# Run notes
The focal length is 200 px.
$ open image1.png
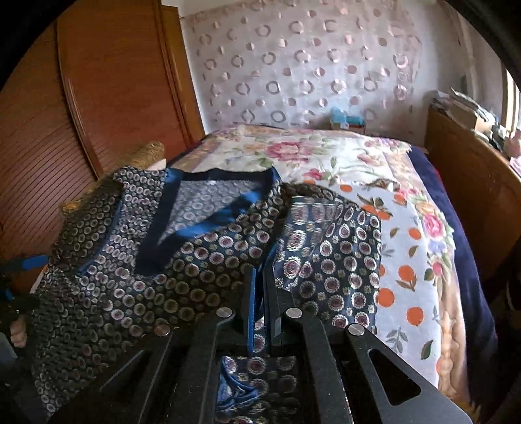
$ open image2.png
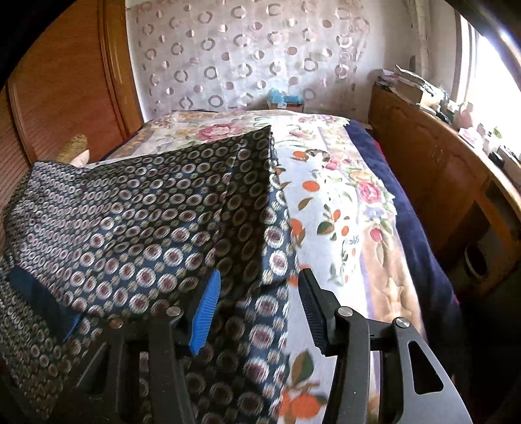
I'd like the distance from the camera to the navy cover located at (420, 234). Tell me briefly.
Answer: Approximately 50.3 cm.
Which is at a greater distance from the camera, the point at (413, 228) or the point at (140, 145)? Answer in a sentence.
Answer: I'd go with the point at (140, 145).
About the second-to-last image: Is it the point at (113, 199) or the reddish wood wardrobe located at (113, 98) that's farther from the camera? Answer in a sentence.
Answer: The reddish wood wardrobe located at (113, 98), it's more distant.
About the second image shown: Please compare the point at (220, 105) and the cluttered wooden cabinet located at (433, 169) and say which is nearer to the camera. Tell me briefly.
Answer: Going with the cluttered wooden cabinet located at (433, 169).
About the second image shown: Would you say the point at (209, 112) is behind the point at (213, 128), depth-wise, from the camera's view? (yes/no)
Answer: yes
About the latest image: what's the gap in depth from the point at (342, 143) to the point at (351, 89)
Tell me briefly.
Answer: 71.1 cm.
